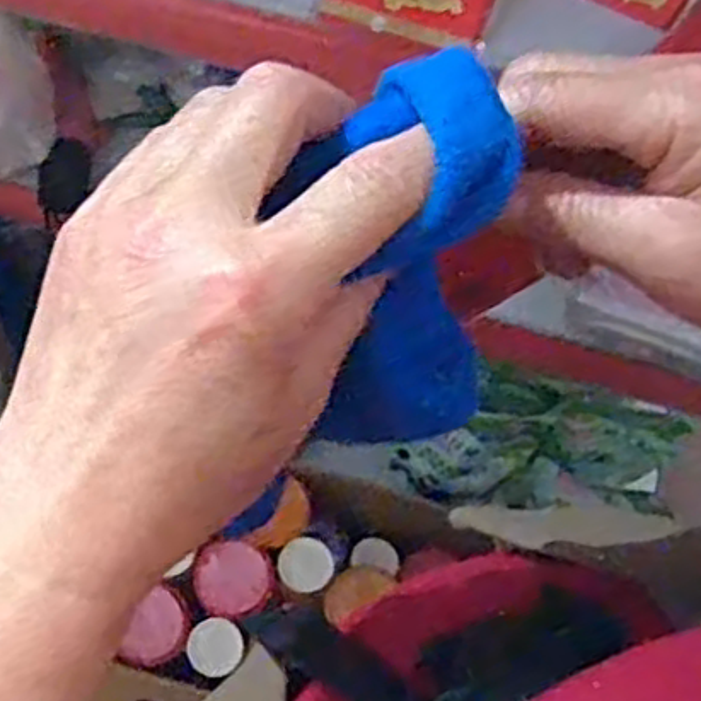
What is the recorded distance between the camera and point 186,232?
239 mm

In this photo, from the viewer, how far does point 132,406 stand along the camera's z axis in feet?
0.790

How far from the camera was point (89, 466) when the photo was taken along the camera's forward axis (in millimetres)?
244

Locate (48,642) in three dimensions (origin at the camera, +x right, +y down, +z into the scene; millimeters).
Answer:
(-71, 68, 246)

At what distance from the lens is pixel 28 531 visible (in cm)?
24.5

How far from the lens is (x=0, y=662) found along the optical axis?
24.2cm

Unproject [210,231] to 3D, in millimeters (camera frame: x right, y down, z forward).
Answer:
(-32, -27, 241)

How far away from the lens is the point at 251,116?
0.823 ft

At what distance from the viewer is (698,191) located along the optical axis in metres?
0.302

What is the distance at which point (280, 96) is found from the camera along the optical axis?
25.2 centimetres

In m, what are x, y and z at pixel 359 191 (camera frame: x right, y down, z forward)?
(0.001, -0.036, 0.244)

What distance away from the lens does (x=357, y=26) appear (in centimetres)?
59.1
